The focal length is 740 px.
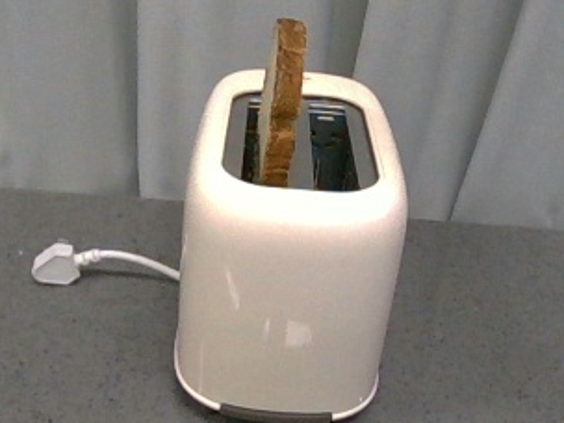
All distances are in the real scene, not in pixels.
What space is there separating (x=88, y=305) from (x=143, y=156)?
0.188 metres

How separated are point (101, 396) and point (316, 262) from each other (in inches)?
7.29

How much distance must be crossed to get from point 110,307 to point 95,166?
0.655ft

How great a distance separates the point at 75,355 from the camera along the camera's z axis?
51.5 cm

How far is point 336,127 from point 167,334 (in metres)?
0.195

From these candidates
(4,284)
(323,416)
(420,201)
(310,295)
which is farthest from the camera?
(420,201)

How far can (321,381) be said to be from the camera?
0.444m

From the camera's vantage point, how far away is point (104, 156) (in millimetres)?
714

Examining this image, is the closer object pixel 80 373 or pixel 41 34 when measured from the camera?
pixel 80 373

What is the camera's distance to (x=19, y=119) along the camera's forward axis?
2.281 feet

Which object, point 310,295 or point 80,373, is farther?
point 80,373

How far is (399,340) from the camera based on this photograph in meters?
0.569

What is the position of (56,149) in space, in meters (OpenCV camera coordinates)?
(-0.219, -0.060, 0.710)

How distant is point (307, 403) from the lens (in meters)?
0.451

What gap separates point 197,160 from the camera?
0.432 metres

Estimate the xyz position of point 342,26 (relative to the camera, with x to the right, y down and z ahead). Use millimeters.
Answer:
(50, -157, 656)

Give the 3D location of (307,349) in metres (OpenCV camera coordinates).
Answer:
(0.014, 0.081, 0.431)

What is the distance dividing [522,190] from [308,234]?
0.372m

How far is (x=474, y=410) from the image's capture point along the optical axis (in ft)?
1.662

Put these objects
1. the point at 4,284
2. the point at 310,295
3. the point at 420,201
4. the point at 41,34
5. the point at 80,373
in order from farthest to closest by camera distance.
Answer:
the point at 420,201 > the point at 41,34 > the point at 4,284 > the point at 80,373 > the point at 310,295

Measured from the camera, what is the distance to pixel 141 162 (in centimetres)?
70.8

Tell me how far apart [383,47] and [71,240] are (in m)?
0.316
